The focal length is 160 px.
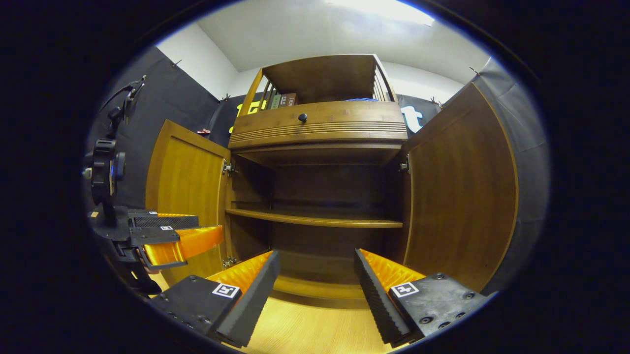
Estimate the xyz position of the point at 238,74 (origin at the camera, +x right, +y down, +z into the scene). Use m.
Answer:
(-1.061, -1.650, 1.506)

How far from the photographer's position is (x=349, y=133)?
15.31 inches

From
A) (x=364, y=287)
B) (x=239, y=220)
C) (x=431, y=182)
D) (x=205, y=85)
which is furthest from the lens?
(x=205, y=85)

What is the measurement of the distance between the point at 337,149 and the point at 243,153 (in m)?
0.316

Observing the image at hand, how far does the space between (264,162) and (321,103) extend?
418 millimetres

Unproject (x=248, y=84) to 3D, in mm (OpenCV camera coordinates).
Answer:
(-797, -1286, 1403)

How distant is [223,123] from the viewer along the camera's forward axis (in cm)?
99.6

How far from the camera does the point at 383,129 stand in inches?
14.50

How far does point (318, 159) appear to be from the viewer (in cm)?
60.4

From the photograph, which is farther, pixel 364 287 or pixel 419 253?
pixel 419 253

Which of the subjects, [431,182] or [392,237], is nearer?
[431,182]

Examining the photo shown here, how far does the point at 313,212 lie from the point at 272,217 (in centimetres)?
37.8

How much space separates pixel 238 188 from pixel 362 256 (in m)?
0.546

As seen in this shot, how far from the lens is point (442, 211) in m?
0.195

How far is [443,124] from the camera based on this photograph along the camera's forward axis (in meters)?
0.183

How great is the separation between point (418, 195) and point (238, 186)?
581mm

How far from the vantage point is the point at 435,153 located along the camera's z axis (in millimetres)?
220

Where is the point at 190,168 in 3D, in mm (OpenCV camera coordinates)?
(-314, -35, 304)

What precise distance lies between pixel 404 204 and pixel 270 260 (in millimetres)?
341

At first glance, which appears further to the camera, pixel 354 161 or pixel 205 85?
pixel 205 85

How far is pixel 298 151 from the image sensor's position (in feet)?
1.542

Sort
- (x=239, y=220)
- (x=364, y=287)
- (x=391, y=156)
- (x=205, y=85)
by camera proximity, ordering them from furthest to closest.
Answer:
(x=205, y=85) → (x=239, y=220) → (x=391, y=156) → (x=364, y=287)

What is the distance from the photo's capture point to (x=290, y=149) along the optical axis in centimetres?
44.5
